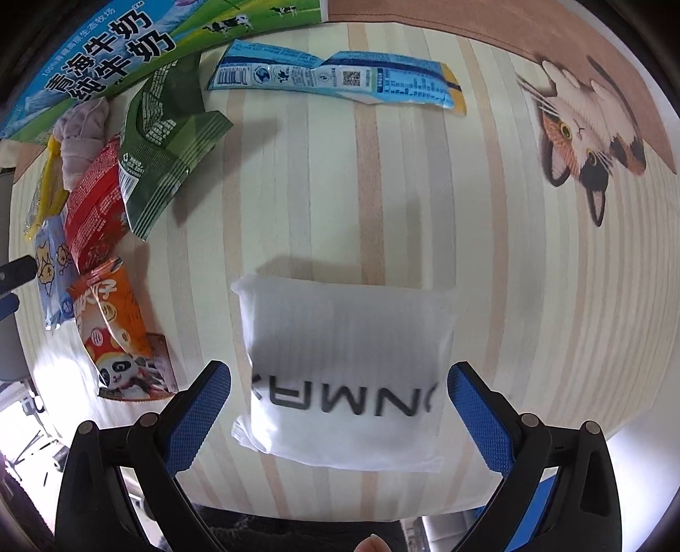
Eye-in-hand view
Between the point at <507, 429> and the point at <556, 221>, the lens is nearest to the point at <507, 429>.
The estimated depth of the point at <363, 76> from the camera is 0.124 metres.
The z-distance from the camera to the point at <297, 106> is 0.147 metres.
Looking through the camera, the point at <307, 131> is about 0.151 metres away.
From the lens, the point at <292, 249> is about 0.164 metres away.
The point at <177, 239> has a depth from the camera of 0.164 metres.
